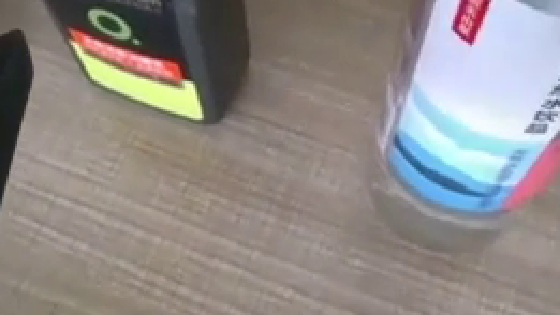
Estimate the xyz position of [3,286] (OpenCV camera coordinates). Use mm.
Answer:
(-104, 48, 263)

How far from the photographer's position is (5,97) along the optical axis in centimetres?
10.4

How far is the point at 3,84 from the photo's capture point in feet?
0.340

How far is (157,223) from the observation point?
0.886 ft

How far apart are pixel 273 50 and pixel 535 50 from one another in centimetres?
17.2

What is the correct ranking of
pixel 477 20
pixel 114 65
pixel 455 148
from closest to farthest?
pixel 477 20, pixel 455 148, pixel 114 65

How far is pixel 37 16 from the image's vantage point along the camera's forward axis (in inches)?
12.00

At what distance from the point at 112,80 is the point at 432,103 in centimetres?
14.4

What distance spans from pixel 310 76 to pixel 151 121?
6.8 centimetres

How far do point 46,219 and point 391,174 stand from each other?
0.442 feet

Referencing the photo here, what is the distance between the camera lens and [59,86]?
0.956 feet

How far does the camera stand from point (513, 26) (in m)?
0.131

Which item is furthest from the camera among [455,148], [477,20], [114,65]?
[114,65]

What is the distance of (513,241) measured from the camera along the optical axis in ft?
0.866

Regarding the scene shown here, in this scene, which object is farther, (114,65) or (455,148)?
(114,65)

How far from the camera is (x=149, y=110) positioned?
28.7 centimetres

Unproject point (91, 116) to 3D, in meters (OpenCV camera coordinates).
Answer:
(-0.079, -0.017, 0.287)

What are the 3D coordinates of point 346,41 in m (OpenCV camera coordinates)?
(0.028, -0.050, 0.298)

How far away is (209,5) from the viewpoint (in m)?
0.210

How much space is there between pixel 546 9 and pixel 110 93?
0.671 ft

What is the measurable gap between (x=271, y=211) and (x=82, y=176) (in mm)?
77

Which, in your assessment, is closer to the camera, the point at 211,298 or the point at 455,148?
the point at 455,148
